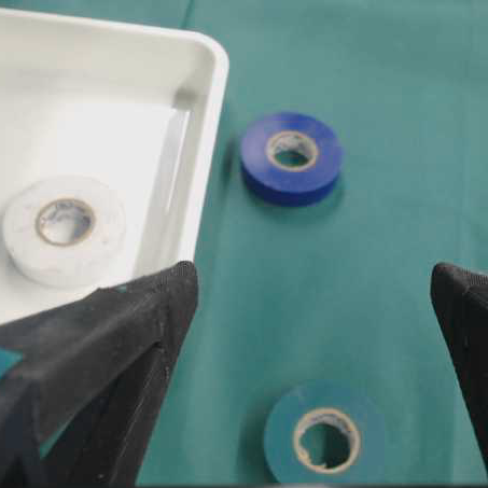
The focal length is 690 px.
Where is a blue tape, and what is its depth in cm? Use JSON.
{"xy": [297, 185], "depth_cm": 48.1}
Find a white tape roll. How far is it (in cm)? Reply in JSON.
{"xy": [65, 225], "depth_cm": 45.7}
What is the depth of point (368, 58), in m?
0.58
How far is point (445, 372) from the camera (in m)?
0.44
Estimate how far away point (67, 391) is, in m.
0.10
